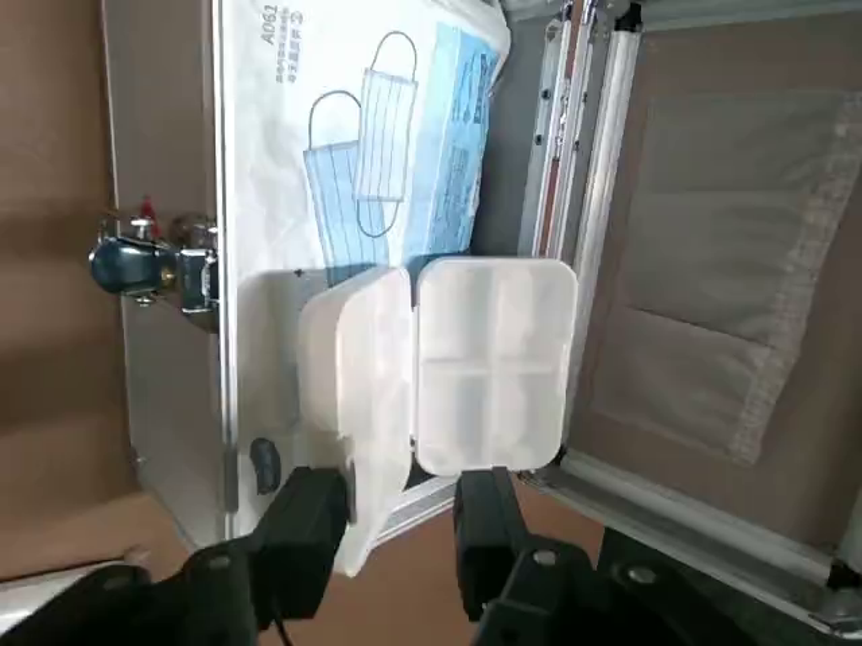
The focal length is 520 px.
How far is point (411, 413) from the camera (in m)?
0.232
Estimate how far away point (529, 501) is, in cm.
57.9
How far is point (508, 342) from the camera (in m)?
0.239
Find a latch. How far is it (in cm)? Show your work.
Pixel: (144, 265)
Edge pixels: (149, 305), (181, 216)
Size in the image = sqrt((181 - 149)**2 + (305 - 216)**2) = 95 px
Real size ~ 2.9 cm
Distance from the camera = focal length * real size / size in the image = 520 * 2.9 / 95 = 15.9 cm
